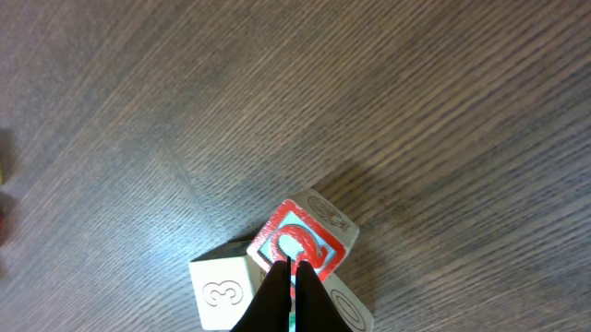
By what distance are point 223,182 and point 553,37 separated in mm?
148

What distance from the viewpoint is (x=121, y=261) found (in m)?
0.183

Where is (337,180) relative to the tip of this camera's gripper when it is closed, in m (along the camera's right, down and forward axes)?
(0.020, -0.028, 0.040)

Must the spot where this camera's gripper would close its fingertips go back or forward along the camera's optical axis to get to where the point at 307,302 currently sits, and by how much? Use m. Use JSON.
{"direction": "back", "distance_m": 0.029}

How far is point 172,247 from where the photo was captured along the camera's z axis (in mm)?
169

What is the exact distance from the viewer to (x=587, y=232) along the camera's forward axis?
10.6cm

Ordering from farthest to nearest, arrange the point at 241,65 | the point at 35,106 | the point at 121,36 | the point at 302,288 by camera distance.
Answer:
1. the point at 35,106
2. the point at 121,36
3. the point at 241,65
4. the point at 302,288

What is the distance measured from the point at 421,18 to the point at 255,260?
0.383 ft

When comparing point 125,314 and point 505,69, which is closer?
point 505,69

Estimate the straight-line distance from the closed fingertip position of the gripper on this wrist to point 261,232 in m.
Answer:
0.025

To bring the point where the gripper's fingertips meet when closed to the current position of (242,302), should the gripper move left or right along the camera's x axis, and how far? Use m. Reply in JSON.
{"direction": "left", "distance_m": 0.020}

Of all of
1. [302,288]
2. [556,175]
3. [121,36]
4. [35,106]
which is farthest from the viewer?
[35,106]

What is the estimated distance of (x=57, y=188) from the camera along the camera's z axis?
0.654 feet

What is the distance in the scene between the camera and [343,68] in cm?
13.1

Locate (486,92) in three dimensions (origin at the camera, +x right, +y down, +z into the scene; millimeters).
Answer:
(74, -28, 113)

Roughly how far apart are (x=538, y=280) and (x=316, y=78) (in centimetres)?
11.9

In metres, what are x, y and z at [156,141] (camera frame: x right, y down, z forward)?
(-0.077, -0.013, 0.168)

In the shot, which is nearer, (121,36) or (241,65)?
(241,65)

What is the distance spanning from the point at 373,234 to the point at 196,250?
95 mm

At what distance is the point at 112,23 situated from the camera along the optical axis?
17.5 cm

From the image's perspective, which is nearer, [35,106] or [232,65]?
[232,65]

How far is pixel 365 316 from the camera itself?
13.1cm

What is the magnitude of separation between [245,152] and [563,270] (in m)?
0.137

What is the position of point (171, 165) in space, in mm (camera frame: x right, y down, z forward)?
(-67, 0, 166)

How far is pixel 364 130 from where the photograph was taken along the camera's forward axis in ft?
0.425

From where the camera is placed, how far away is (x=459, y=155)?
0.118 metres

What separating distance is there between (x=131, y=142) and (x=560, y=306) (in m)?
0.214
